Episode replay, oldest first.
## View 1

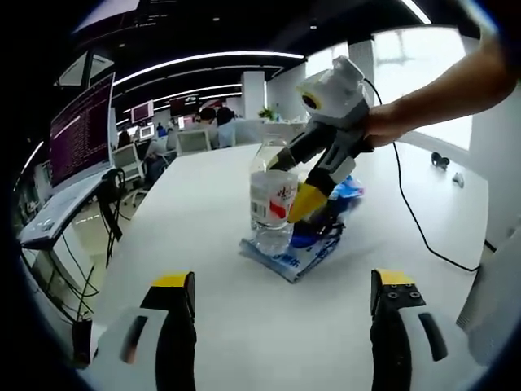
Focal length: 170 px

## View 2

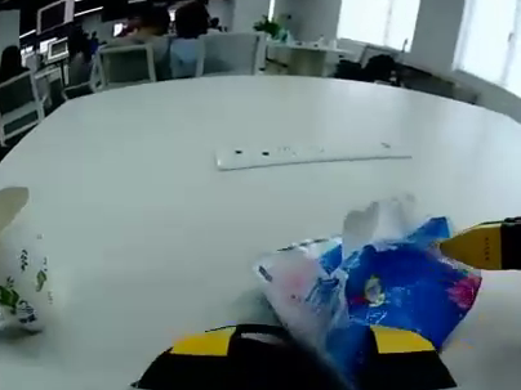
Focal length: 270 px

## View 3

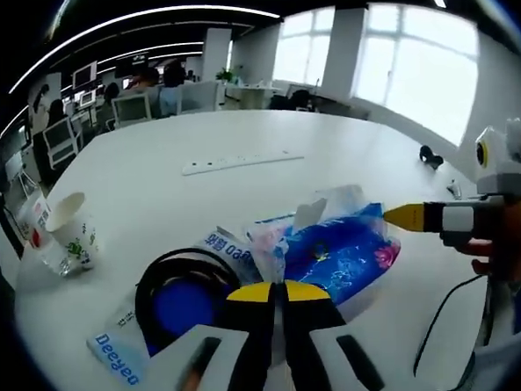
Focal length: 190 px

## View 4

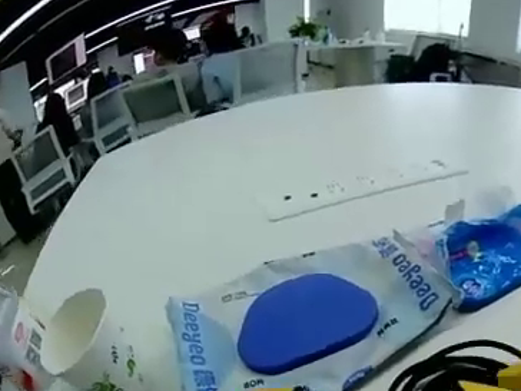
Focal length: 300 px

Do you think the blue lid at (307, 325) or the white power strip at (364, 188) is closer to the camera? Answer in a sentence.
The closer one is the blue lid.
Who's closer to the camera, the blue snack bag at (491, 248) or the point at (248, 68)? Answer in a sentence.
The blue snack bag at (491, 248) is the nearer one.
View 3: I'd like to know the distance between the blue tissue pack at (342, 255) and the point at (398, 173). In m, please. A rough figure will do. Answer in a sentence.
My estimate is 0.5 meters.
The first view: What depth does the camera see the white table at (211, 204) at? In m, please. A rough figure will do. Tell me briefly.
Roughly 0.4 meters.
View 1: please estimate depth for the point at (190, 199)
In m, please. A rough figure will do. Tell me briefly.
Maybe 0.4 meters.
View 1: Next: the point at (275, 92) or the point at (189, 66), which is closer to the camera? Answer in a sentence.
I'd say the point at (189, 66).
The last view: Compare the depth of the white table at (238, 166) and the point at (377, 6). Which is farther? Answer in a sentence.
The point at (377, 6), it's more distant.
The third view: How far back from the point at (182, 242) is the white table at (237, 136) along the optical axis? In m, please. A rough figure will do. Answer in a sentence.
The white table at (237, 136) is farther by 0.3 meters.
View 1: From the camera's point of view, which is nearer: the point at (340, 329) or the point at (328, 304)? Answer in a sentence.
The point at (340, 329) is closer.
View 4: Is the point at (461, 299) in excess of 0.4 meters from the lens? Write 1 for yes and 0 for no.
0
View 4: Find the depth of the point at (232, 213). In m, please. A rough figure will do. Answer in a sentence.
That's 0.4 meters.
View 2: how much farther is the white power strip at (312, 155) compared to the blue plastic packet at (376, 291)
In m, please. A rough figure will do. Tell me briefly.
Close to 0.2 meters.
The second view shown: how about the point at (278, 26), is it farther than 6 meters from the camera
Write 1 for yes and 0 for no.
0
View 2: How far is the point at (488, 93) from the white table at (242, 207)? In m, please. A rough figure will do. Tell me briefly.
2.7 meters
